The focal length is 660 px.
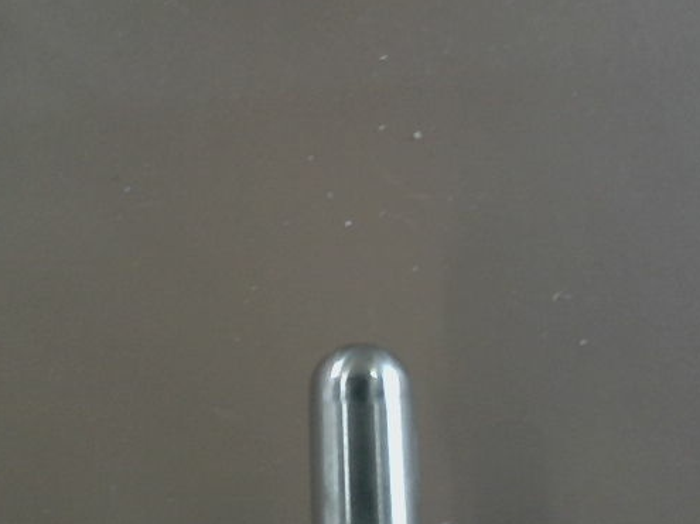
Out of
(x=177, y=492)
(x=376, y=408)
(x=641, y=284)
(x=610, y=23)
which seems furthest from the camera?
(x=610, y=23)

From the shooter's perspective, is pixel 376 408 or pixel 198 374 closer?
pixel 376 408

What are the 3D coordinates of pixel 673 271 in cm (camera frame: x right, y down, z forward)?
(11.8, 0.4, 24.6)

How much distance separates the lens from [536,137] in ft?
0.837

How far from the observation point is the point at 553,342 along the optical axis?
239 mm

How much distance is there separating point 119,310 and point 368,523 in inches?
5.33

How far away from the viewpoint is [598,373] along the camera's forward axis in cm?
23.7

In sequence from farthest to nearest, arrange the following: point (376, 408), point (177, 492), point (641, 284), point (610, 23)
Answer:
point (610, 23), point (641, 284), point (177, 492), point (376, 408)

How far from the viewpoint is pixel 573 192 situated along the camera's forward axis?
251 mm

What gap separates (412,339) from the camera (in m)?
0.237

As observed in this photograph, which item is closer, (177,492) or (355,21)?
(177,492)

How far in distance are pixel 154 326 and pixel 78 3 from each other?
0.445 ft

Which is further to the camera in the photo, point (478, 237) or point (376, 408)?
point (478, 237)

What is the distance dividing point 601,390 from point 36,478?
0.655ft

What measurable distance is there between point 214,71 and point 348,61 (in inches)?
2.07

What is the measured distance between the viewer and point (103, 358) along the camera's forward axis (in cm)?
23.2

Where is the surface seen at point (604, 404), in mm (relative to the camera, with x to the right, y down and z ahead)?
(89, 50, 235)

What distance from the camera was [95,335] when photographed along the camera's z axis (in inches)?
9.18

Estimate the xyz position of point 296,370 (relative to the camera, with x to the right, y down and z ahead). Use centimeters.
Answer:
(-1.9, 3.9, 23.3)

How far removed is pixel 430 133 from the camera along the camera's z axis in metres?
0.254

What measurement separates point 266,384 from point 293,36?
0.448ft

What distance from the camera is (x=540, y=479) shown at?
0.228 metres

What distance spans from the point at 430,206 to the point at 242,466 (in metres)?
0.116
